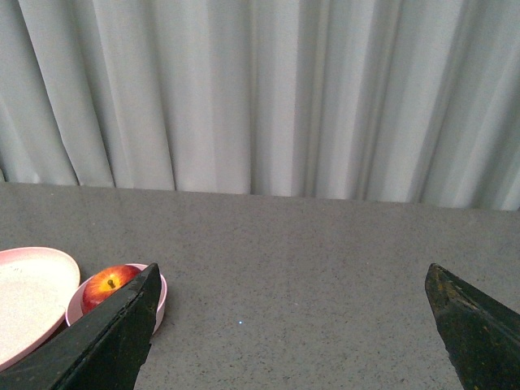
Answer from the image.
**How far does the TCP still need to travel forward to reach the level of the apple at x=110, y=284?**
210 millimeters

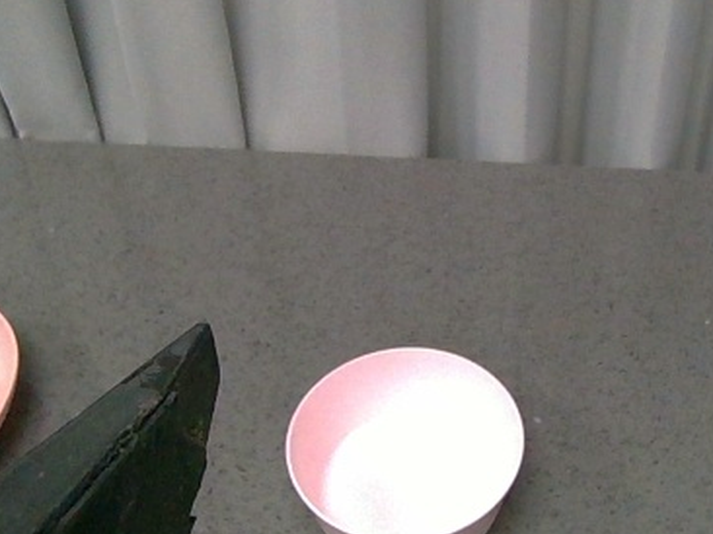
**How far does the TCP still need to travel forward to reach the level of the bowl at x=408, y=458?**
220 millimeters

